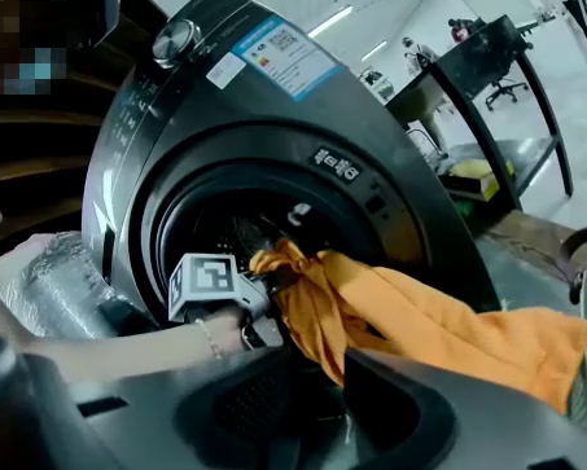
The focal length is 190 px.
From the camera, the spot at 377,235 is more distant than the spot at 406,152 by 1.7 inches.
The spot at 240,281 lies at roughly 9.6 inches from the camera.
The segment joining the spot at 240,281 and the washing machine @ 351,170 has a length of 7.5 inches.
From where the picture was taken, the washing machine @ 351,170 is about 8.3 inches away.
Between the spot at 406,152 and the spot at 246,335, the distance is 11.7 inches.
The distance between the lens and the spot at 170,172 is 9.5 inches.
